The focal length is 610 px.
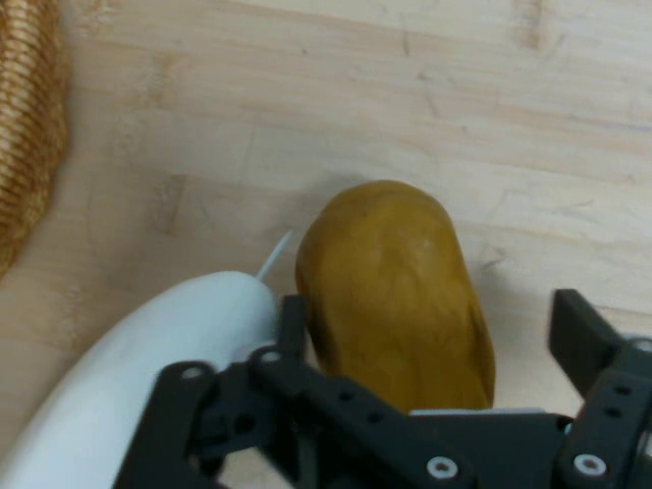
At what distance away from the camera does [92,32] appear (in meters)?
0.25

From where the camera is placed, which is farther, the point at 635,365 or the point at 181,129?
the point at 181,129

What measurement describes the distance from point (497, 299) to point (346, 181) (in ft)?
0.24

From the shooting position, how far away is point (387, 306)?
177mm

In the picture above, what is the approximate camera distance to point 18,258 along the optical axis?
9.20 inches

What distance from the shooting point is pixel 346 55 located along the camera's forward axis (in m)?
0.25

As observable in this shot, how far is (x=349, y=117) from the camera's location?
0.24 metres

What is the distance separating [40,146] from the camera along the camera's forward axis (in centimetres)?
18.0

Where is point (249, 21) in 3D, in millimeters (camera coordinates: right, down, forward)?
(-31, -89, 248)

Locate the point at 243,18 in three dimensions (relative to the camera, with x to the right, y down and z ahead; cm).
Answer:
(-3.3, -9.0, 24.8)

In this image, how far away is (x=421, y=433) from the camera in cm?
10.2

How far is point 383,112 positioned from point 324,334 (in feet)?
0.33

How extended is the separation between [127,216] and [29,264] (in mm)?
40

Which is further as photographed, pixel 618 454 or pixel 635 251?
pixel 635 251

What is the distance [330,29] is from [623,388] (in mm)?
181

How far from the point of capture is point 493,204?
23.9 cm

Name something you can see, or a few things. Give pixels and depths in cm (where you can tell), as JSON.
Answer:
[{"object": "brown potato", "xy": [392, 289], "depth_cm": 17.7}, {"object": "white radish", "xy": [143, 377]}]

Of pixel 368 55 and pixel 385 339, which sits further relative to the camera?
pixel 368 55
